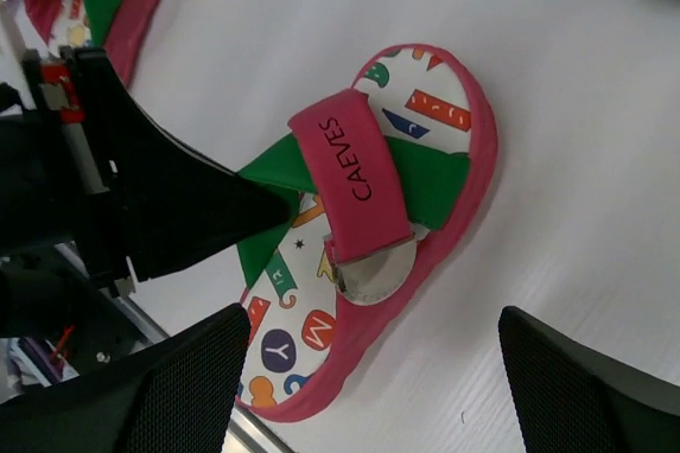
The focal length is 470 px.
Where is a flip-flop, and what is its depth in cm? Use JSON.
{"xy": [394, 152], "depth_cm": 25.1}
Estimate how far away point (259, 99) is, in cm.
38.5
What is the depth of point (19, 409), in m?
0.069
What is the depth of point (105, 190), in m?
0.191
